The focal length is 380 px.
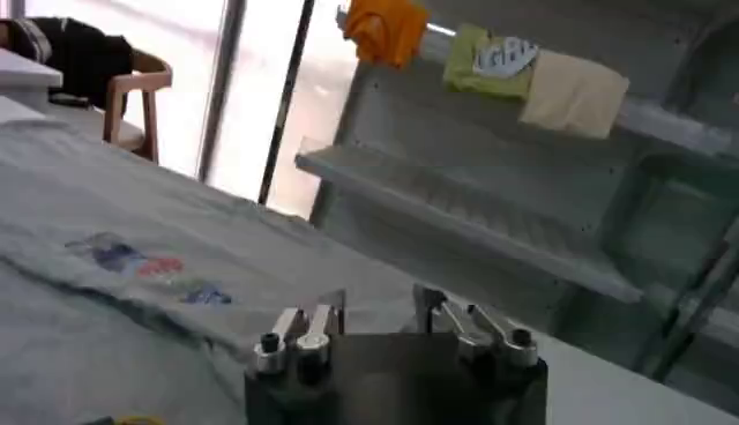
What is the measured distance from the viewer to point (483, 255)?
129.6cm

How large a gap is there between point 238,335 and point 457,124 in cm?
110.6

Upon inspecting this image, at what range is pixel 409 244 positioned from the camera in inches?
53.41

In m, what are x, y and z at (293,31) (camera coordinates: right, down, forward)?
(-0.322, -0.755, 1.531)

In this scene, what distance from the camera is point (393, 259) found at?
138.8 centimetres

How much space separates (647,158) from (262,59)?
144.3cm

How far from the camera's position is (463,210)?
3.298ft

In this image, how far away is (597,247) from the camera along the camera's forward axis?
1118 mm

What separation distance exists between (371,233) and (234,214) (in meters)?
0.968

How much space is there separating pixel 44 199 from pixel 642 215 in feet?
4.078

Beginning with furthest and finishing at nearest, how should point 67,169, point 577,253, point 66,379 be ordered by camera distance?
1. point 577,253
2. point 67,169
3. point 66,379

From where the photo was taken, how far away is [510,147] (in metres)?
1.210

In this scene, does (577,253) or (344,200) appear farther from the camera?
(344,200)

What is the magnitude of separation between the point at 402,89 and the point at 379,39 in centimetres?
39.1

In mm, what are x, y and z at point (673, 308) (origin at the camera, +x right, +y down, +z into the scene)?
(614, 182, 776)

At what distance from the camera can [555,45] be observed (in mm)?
1135

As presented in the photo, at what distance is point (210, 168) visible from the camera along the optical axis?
1804 mm

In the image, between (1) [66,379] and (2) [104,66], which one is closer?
(1) [66,379]

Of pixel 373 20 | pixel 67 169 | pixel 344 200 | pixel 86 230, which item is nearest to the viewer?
pixel 86 230

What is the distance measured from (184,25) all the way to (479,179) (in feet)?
4.836

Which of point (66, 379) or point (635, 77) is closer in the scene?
point (66, 379)

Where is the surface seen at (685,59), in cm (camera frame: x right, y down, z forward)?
(86.9, -44.7, 105.8)

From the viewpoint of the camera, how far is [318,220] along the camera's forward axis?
1392 mm
